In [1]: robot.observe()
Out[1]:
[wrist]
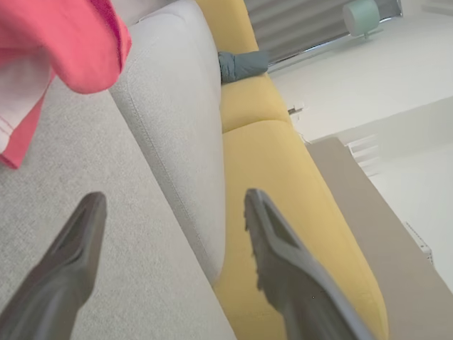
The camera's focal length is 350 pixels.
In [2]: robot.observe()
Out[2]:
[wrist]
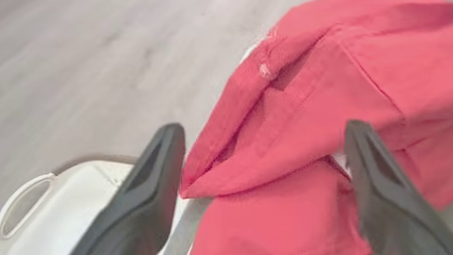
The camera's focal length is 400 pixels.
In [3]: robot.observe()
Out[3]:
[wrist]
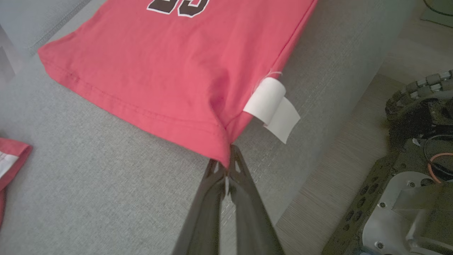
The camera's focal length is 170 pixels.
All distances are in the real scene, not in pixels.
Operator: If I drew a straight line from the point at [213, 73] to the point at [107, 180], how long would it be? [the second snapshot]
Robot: 45 centimeters
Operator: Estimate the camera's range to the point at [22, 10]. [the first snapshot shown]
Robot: 13 centimeters
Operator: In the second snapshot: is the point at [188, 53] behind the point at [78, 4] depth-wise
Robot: no
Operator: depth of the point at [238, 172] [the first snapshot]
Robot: 136 centimeters
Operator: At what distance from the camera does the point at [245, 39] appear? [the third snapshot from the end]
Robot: 271 centimeters
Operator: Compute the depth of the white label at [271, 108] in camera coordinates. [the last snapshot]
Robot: 12 centimeters
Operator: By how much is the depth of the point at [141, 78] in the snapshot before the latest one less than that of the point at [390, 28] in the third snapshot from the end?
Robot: 230 centimeters
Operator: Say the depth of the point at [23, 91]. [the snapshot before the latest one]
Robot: 110 centimeters
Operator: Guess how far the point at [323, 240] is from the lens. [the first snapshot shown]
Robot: 93 centimeters
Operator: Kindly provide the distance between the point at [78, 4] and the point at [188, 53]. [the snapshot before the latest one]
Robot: 60 centimeters
